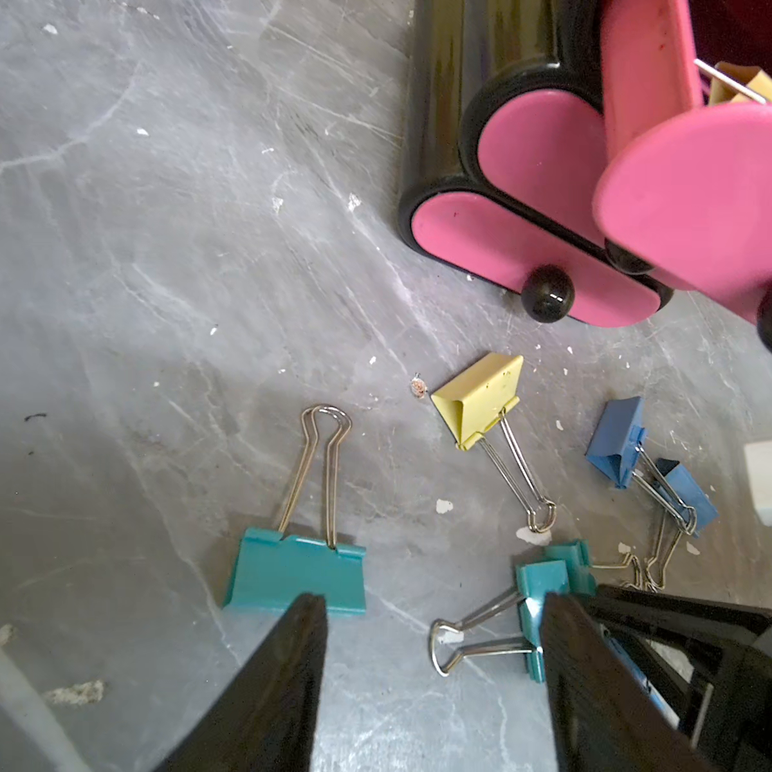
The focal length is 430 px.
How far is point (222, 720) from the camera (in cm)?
6.3
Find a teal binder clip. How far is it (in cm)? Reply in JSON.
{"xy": [284, 567], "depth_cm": 16.5}
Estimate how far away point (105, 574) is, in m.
0.15
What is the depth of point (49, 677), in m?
0.13
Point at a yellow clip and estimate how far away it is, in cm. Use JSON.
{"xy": [477, 397], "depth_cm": 23.3}
